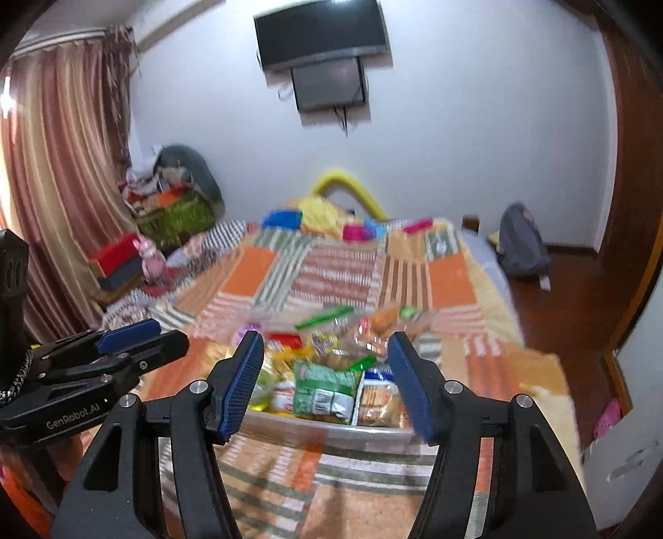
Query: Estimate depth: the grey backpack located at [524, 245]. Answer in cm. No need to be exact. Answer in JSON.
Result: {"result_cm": 114}
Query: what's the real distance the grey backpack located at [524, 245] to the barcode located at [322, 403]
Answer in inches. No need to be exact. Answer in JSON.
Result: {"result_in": 60}
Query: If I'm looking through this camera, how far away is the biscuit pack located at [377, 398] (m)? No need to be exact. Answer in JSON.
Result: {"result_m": 0.22}
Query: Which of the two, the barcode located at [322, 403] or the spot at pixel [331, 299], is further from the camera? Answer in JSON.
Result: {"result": "spot at pixel [331, 299]"}
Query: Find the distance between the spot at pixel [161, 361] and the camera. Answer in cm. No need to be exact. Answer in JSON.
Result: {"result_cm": 13}
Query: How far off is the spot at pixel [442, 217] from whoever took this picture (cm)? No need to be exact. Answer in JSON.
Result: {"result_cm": 150}
